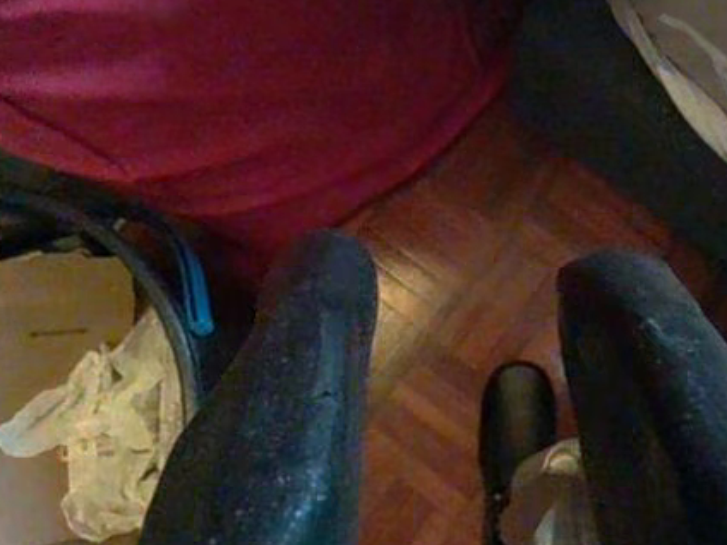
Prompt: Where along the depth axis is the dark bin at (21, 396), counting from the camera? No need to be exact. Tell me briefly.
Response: 539mm.

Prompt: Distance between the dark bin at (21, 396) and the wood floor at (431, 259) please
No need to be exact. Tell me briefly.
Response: Just about 359mm.

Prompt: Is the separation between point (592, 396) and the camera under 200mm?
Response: Yes.

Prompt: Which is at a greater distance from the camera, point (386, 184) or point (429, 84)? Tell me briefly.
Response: Point (386, 184) is the farther one.

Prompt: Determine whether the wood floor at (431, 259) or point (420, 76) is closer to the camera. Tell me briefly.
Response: Closer: point (420, 76)

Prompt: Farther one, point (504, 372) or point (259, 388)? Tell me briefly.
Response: The farther one is point (504, 372).

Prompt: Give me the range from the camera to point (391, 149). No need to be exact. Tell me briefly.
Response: 561mm.

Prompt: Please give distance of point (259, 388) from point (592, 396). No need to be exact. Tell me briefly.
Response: Around 45mm.

